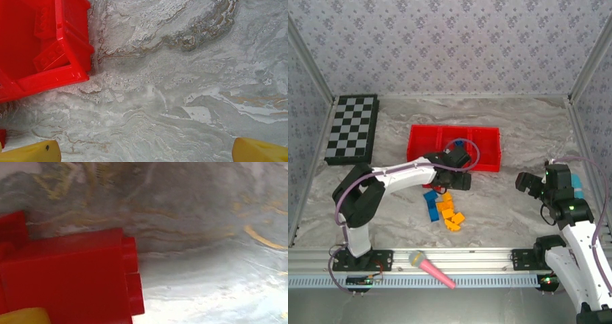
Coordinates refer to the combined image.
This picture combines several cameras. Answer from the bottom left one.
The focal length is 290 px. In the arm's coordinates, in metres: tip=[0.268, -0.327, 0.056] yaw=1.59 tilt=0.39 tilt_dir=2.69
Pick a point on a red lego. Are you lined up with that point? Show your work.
Red lego: at (64, 283)
Spot straight below the gripper: (158, 283)
Gap right in the image: about -0.035 m
Gap up in the image: about 0.013 m
Image right, in the arm's axes = (cos(yaw), sin(yaw)) = (cos(1.59), sin(1.59)) = (-0.019, 1.000)
Image up, in the arm's axes = (-sin(yaw), cos(yaw)) = (-1.000, -0.019)
Move = gap right * image right + gap up * image up = -0.035 * (-0.019, 1.000) + 0.013 * (-1.000, -0.019) = (-0.012, -0.035) m
New position = tip + move = (0.268, -0.327) + (-0.012, -0.035) = (0.256, -0.362) m
Length of the move = sqrt((-0.012)^2 + (-0.035)^2) = 0.037 m
Lined up (within 0.02 m)? 0.037 >= 0.02, so no
